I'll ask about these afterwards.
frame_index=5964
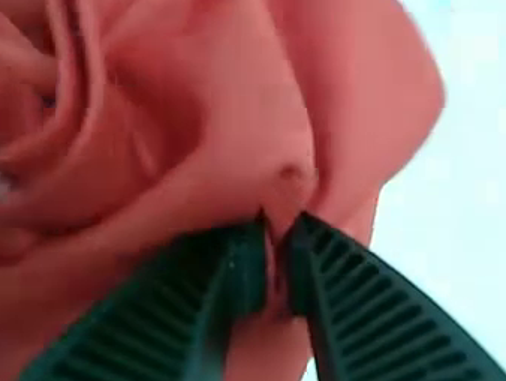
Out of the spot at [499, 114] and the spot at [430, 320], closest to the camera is the spot at [430, 320].
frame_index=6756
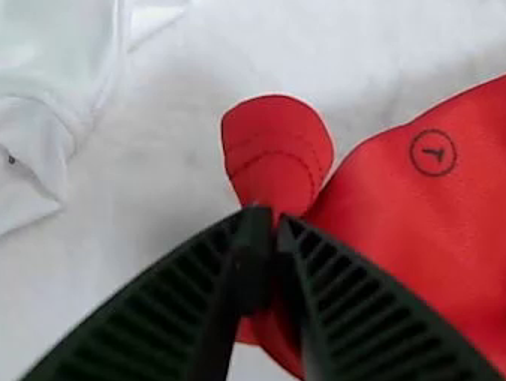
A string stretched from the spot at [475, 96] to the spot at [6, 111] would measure 5.2 inches.
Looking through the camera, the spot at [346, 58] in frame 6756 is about 7.7 inches away.
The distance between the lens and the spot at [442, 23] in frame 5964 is 7.7 inches.
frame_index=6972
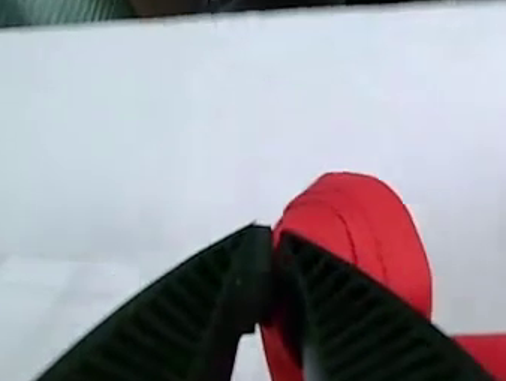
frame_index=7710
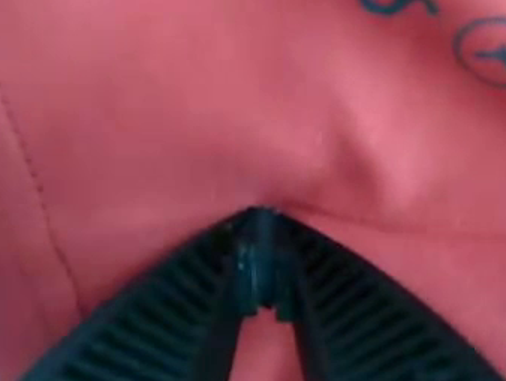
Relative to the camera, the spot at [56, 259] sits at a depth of 5.1 inches.
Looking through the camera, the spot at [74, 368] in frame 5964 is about 3.6 inches away.
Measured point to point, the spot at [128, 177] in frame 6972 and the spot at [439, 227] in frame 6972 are 6.3 inches apart.
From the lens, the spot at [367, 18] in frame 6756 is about 7.7 inches away.
